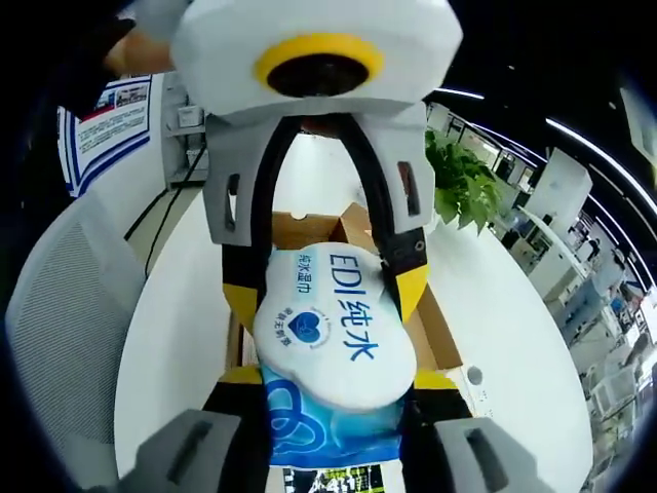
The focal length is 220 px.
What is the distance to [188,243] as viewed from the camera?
0.377 m

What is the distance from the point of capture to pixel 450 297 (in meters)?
0.442

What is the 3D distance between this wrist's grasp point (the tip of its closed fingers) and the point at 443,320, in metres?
0.256

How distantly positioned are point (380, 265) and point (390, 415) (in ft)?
0.287

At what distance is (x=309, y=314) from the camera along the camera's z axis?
9.6 centimetres

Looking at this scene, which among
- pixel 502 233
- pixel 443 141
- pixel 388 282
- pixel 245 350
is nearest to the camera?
pixel 388 282

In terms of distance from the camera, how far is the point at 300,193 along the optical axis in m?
0.624

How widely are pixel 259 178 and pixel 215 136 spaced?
2.9cm

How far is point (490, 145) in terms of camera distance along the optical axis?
4.124 metres

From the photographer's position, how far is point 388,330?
0.317ft

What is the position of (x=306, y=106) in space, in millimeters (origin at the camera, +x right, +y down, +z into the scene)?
(-11, -56, 60)

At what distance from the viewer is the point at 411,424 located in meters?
0.062

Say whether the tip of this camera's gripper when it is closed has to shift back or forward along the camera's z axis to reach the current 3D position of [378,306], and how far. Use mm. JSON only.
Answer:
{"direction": "back", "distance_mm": 21}

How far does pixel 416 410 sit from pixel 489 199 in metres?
0.558

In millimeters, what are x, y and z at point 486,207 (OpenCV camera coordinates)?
(368, -145, 433)

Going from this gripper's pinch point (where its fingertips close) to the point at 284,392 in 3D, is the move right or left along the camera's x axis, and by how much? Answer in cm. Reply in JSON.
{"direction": "left", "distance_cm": 3.3}

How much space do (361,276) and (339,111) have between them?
0.086 meters

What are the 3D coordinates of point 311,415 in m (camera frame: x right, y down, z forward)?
(-0.010, 0.058, 0.069)

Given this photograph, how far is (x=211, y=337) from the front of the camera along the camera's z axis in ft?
0.865

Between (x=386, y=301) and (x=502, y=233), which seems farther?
(x=502, y=233)

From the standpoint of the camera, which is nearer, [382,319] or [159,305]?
[382,319]

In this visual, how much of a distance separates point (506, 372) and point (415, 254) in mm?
448

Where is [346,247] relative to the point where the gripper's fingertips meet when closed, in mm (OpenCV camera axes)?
(-6, -68, 14)

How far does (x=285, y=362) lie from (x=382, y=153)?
0.095m

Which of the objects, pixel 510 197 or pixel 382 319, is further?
pixel 510 197

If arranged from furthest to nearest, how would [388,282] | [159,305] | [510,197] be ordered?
[510,197]
[159,305]
[388,282]

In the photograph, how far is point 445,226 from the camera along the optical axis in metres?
0.709
